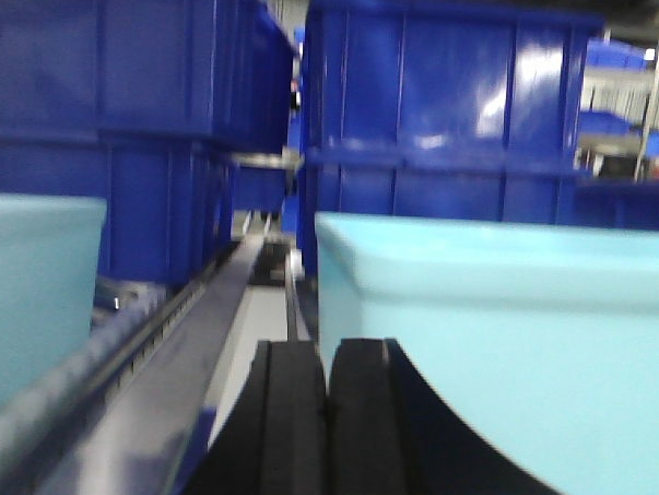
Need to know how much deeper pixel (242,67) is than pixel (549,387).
425mm

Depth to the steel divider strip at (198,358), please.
340mm

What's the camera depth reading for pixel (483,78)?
640mm

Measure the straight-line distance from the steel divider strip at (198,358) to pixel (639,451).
240mm

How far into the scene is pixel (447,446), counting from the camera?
79mm

